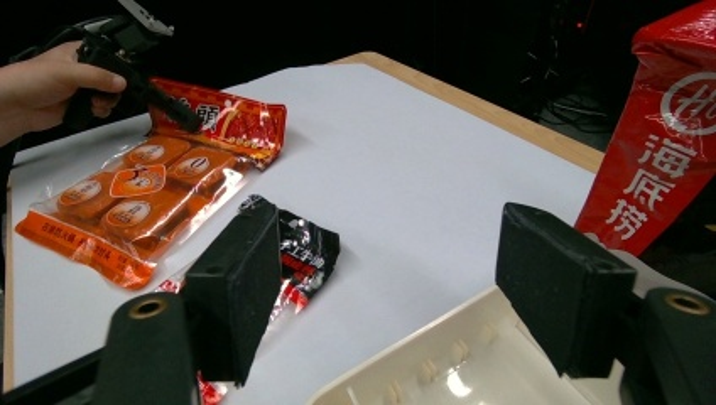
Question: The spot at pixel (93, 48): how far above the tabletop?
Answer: 118 millimetres.

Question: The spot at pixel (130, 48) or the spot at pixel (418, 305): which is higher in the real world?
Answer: The spot at pixel (130, 48).

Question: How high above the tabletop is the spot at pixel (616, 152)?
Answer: 136 millimetres.

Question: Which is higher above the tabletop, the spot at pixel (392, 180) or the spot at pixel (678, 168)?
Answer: The spot at pixel (678, 168).

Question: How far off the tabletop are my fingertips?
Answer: 166 millimetres.

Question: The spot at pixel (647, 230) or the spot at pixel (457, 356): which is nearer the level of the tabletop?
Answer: The spot at pixel (457, 356).

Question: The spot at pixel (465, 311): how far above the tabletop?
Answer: 51 millimetres.

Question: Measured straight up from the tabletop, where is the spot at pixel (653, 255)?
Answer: 101 millimetres.

